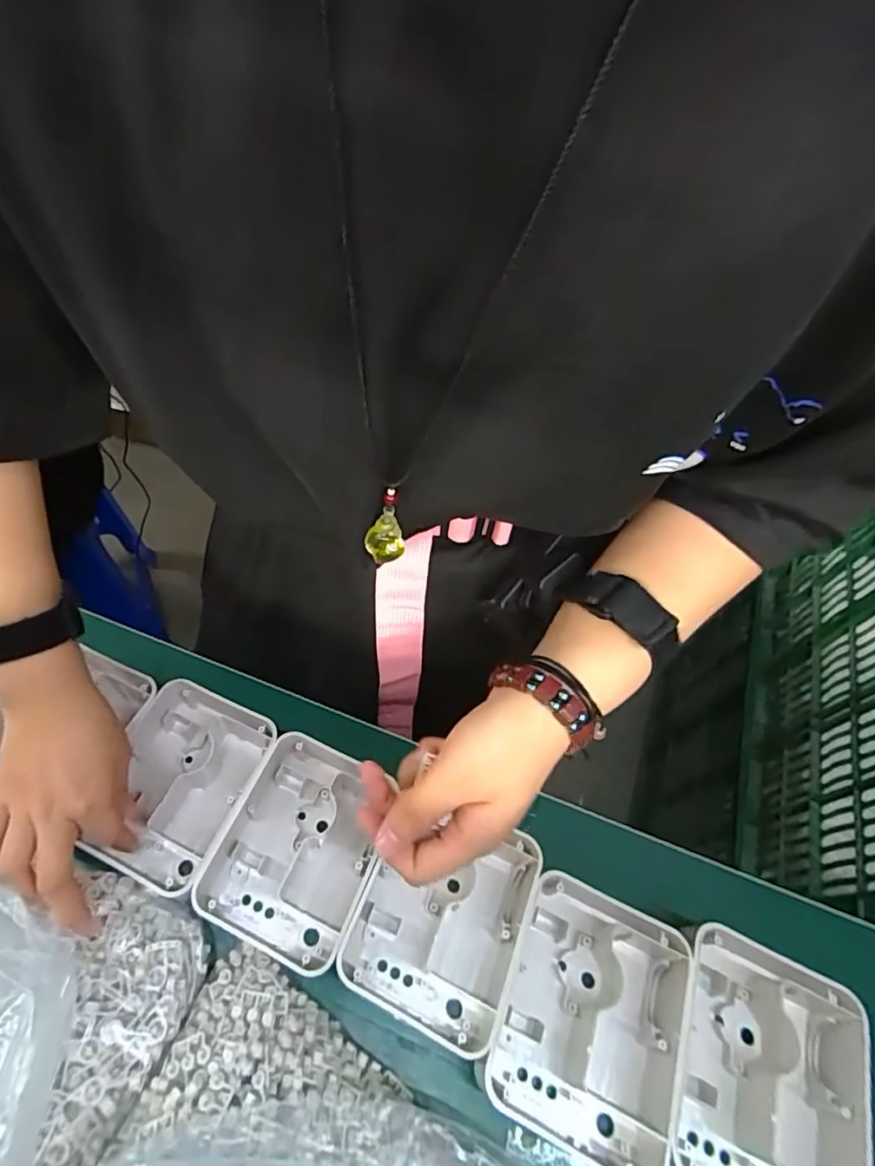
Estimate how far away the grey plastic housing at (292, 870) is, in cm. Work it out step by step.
Endpoints: (348, 757), (253, 947)
Physical size ≈ 14.7 cm
Apparent size = √((348 − 253)² + (947 − 757)²) = 212 px
Focal length ≈ 550 px
Distance from the camera = focal length × physical size ÷ apparent size = 550 × 14.7 ÷ 212 = 38.1 cm
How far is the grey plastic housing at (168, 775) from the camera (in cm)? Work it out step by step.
Endpoints: (221, 698), (122, 873)
Physical size ≈ 14.6 cm
Apparent size = √((221 − 122)² + (873 − 698)²) = 201 px
Distance from the camera = focal length × physical size ÷ apparent size = 550 × 14.6 ÷ 201 = 40.0 cm
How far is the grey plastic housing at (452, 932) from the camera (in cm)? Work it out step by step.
Endpoints: (519, 831), (454, 1052)
Physical size ≈ 15.1 cm
Apparent size = √((519 − 454)² + (1052 − 831)²) = 230 px
Distance from the camera = focal length × physical size ÷ apparent size = 550 × 15.1 ÷ 230 = 36.1 cm
